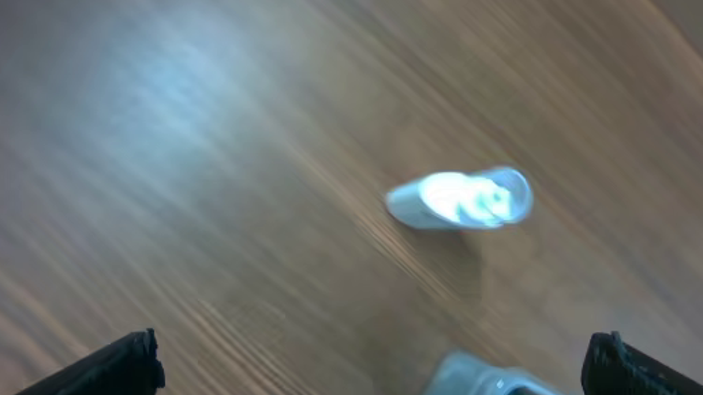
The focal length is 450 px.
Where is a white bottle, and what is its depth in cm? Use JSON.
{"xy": [449, 201], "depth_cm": 27.8}
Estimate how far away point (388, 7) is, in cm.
38.8
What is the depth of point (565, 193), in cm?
41.4
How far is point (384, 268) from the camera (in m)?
0.367
